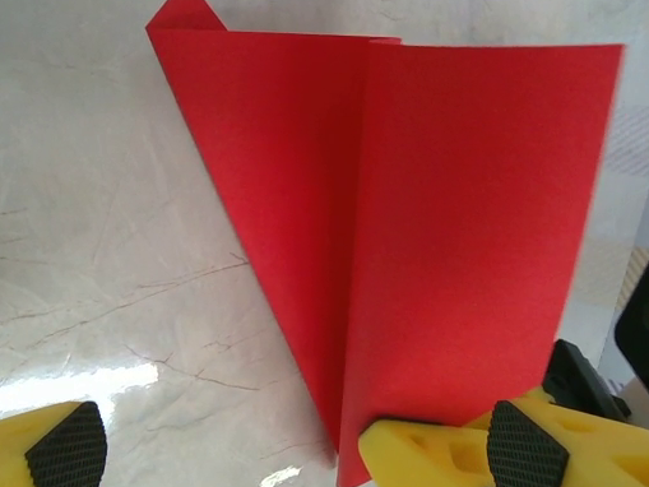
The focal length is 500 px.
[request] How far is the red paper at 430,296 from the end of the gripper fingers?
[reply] 2.4 in.
